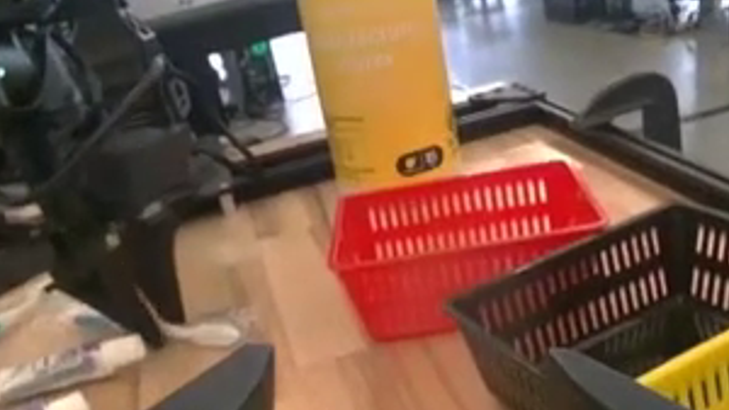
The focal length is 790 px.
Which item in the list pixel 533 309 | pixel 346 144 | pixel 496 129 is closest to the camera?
pixel 533 309

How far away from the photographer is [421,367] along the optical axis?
0.423m

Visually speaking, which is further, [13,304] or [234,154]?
[234,154]

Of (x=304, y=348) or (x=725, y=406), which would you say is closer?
(x=725, y=406)

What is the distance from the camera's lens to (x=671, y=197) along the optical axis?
22.10 inches

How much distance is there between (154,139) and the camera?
1.512ft

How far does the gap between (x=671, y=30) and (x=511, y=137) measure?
4.103 meters

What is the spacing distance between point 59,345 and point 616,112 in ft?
1.580

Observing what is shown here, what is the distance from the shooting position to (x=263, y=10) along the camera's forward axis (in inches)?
41.72

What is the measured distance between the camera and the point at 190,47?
1.042 m

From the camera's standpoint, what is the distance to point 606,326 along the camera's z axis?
417 mm

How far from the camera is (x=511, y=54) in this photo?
438.0cm

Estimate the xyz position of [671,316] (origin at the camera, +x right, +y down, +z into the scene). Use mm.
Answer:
(166, 61, 428)

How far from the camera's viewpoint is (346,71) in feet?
2.005

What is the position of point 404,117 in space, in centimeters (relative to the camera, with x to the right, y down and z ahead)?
(3.0, -6.7, 61.8)

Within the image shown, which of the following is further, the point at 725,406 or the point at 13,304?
the point at 13,304

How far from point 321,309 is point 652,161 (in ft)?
0.907

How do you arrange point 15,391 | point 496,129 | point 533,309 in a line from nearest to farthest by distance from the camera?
1. point 533,309
2. point 15,391
3. point 496,129

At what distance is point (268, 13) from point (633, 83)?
0.542m

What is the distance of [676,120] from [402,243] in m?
0.320

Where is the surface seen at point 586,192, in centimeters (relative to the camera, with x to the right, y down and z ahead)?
(12.9, -0.7, 46.4)

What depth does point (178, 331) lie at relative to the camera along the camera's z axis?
0.509 metres

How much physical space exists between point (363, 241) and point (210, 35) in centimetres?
61.4
